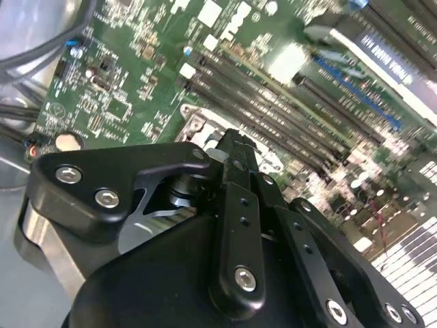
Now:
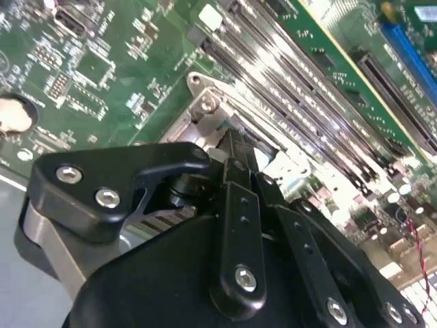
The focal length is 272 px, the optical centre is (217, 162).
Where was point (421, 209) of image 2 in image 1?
[381, 191]
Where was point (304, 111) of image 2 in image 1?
[268, 123]
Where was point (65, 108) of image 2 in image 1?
[101, 137]
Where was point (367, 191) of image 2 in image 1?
[329, 180]
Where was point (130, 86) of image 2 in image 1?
[142, 118]
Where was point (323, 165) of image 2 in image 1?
[293, 162]
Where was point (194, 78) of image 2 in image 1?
[185, 108]
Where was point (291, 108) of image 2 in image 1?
[259, 121]
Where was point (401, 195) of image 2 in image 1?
[362, 181]
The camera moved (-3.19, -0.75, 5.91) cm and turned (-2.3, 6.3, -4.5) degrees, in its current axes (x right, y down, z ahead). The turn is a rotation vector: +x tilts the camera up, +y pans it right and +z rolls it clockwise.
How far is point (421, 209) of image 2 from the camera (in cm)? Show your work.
In image 1: (381, 191)
Lens distortion: small
Corrected for the turn = (381, 191) rotated by (2.3, -6.3, 4.5) degrees = (340, 190)
Shift in x = 340 - 421 = -81 px
Pixels from centre = 340 - 217 = 123 px
Depth = (focal length · move right - pixels from centre · move ahead) / shift = (272 · (-3.19) - 123 · 5.91) / (-81) = (-867.68 - 726.93) / (-81) = -1594.61 / (-81) = 19.7 cm
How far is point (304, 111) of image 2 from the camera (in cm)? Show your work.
In image 1: (268, 123)
Lens distortion: small
Corrected for the turn = (268, 123) rotated by (2.3, -6.3, 4.5) degrees = (241, 115)
Shift in x = 241 - 304 = -63 px
Pixels from centre = 241 - 217 = 24 px
Depth = (focal length · move right - pixels from centre · move ahead) / shift = (272 · (-3.19) - 24 · 5.91) / (-63) = (-867.68 - 141.84) / (-63) = -1009.52 / (-63) = 16.0 cm
